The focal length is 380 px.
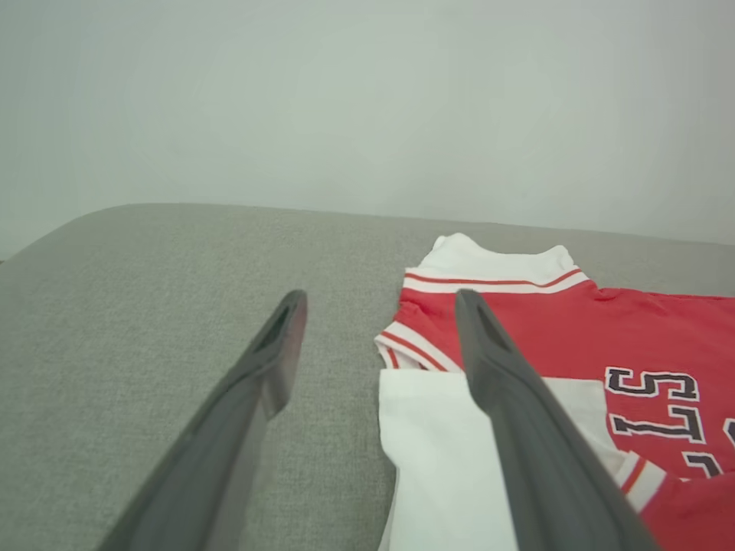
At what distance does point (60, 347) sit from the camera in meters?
0.223

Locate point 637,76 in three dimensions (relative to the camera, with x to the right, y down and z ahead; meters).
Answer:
(0.417, -0.309, 0.559)

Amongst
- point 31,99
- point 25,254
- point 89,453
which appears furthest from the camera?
point 31,99

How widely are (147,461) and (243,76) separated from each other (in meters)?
0.527

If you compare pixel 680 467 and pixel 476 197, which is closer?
pixel 680 467

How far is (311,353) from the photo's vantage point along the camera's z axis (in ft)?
0.752

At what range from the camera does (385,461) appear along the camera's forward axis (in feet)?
0.587

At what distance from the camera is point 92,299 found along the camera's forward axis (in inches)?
10.42

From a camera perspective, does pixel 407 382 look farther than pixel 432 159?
No

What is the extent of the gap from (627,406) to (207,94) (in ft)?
2.010

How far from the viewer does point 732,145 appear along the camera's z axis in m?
0.611

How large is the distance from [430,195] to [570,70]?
0.275 m

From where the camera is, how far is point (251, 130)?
569 millimetres

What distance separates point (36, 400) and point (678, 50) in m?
0.847

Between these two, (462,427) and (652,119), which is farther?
(652,119)

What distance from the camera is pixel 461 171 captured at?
616mm

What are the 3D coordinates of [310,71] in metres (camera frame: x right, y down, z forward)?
(-0.082, -0.292, 0.540)

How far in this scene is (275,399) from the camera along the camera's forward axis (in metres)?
0.082

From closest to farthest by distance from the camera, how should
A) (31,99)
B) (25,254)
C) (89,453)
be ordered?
(89,453) < (25,254) < (31,99)

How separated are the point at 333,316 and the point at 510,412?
19.8 cm

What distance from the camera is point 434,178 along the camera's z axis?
0.618m

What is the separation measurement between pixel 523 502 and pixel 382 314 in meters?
0.210

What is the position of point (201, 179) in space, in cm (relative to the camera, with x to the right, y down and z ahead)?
(-26.2, -15.2, 59.4)
